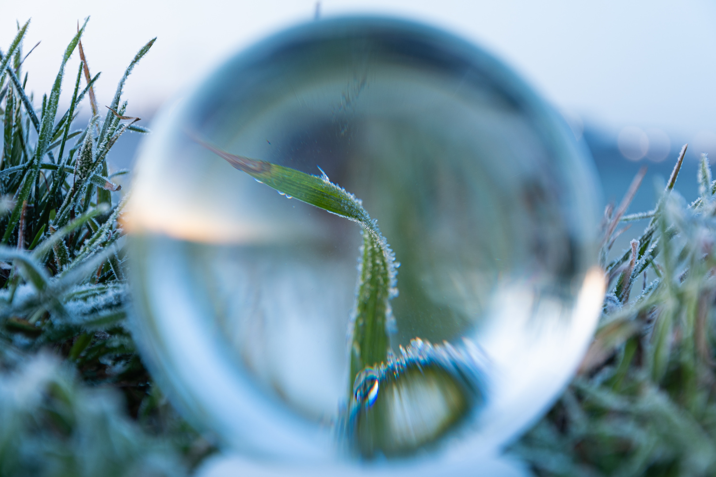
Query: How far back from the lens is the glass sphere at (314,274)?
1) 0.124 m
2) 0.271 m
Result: 1) 0.124 m
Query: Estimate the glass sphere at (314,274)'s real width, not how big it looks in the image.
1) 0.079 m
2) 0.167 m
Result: 1) 0.079 m
